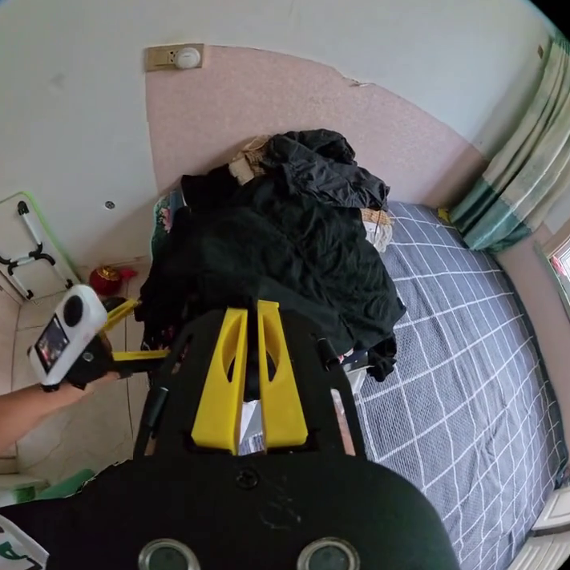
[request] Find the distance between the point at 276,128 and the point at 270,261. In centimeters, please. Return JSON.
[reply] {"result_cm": 60.0}
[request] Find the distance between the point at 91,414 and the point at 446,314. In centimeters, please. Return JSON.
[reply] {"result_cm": 150.8}
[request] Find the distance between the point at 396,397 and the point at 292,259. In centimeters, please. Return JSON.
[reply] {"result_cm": 48.1}
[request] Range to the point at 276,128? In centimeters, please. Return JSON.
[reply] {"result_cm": 68.2}
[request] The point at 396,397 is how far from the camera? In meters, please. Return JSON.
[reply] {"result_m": 0.528}
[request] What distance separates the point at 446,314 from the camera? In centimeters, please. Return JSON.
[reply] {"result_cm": 76.2}
